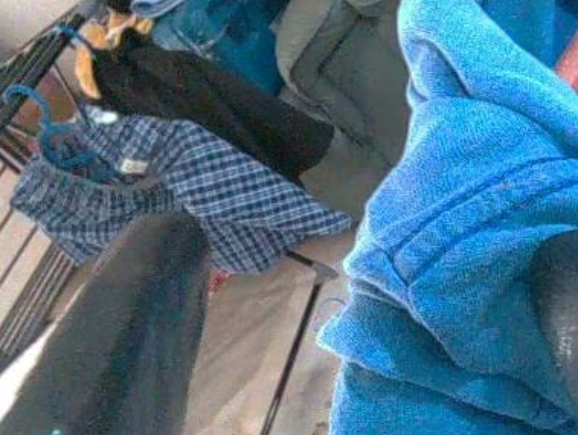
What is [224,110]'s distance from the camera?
886 millimetres

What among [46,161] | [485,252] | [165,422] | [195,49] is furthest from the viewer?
[195,49]

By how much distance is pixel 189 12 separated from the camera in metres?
1.12

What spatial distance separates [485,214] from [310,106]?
102.0 centimetres

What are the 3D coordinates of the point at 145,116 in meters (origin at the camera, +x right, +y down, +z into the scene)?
(-0.201, -0.141, 0.879)

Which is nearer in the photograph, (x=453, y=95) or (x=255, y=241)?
(x=453, y=95)

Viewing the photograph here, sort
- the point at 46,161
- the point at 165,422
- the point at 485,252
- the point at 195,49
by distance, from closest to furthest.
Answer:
the point at 165,422, the point at 485,252, the point at 46,161, the point at 195,49

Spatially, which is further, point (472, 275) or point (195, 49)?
point (195, 49)

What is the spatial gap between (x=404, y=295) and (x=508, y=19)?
86mm

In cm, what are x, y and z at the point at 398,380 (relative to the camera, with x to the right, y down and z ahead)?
(2.2, 3.2, 12.1)

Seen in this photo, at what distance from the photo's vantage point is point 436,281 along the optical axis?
0.11 m

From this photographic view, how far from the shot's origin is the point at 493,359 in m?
0.11

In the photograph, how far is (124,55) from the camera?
911mm

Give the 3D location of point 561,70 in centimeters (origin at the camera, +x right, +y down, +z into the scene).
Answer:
(6.7, -3.6, 14.5)

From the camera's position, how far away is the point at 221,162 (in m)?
0.87

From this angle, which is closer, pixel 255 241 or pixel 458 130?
pixel 458 130

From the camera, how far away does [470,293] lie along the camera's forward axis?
10.5cm

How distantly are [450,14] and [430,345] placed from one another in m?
0.07

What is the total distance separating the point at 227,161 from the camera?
873 millimetres

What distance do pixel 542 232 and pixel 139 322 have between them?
2.64 inches

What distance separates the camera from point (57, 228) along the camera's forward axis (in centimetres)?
98.6

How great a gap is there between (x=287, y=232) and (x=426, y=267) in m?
0.80

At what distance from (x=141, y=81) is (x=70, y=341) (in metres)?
0.89
